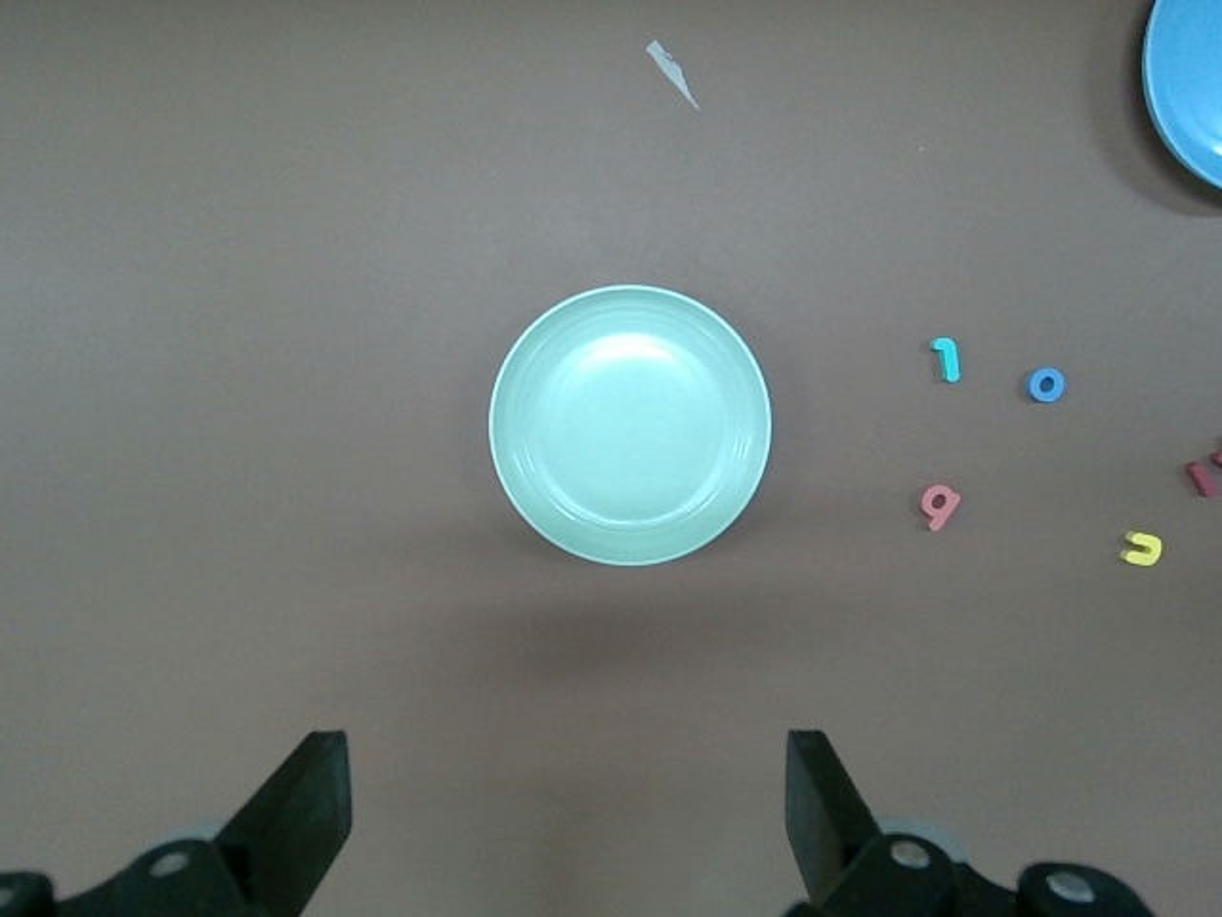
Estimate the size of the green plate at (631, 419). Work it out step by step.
Actual size ≈ 19.7 cm
Opposite edges: (489, 425), (770, 425)
Size in the image = 770 − 489 = 281 px
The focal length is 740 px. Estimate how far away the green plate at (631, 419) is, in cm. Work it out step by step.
Distance from the camera = focal length × actual size / size in the image = 740 × 19.7 / 281 = 51.9 cm
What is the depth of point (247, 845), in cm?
11.3
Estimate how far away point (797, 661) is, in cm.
57.0
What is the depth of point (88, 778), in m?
0.591
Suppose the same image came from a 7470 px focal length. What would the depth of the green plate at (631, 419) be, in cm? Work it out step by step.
Distance from the camera = focal length × actual size / size in the image = 7470 × 19.7 / 281 = 523.7 cm
